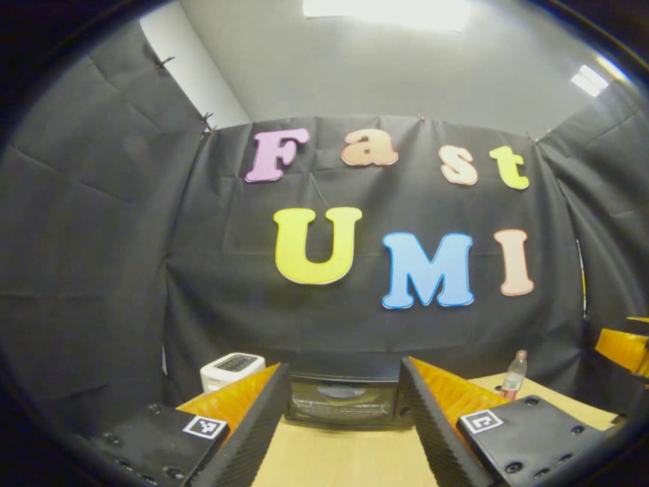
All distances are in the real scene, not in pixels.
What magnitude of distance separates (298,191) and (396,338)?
2.558 feet

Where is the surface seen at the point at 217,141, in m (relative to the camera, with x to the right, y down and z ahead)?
(-0.642, -0.694, 1.233)

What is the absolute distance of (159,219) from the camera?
2.943 ft

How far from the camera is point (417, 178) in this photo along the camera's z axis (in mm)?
973

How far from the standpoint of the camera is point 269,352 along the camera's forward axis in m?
0.82

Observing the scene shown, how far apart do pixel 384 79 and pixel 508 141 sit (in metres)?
1.69

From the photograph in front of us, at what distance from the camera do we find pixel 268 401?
3.66 inches

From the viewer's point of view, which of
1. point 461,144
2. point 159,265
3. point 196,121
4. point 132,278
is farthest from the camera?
point 196,121

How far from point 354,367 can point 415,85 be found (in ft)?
9.20

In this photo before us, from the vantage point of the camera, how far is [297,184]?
1.04 meters

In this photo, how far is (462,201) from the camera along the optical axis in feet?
2.98

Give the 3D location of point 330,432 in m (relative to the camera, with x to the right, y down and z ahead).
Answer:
(0.006, 0.532, 0.428)

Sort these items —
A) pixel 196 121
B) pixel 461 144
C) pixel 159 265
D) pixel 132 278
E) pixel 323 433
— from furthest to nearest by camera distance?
pixel 196 121, pixel 461 144, pixel 159 265, pixel 132 278, pixel 323 433

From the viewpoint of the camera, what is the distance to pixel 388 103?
223.9cm

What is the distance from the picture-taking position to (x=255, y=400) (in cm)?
8.9

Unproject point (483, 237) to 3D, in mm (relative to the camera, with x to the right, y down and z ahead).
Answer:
(654, -38, 841)

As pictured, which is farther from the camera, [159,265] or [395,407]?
[159,265]

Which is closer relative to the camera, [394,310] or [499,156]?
[394,310]

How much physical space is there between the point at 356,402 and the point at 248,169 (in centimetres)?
117.1

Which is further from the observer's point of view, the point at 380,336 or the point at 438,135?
the point at 438,135

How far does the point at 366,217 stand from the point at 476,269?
50.0 cm

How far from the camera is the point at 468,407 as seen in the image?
66 millimetres

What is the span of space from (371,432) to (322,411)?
0.14 metres
